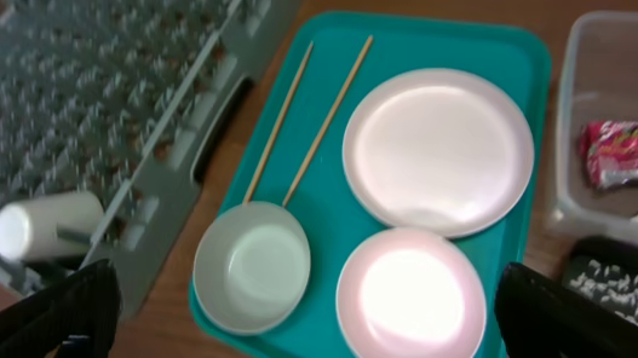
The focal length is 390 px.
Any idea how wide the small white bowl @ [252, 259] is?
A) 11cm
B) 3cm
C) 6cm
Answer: A)
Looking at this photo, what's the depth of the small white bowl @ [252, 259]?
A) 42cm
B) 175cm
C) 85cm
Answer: A)
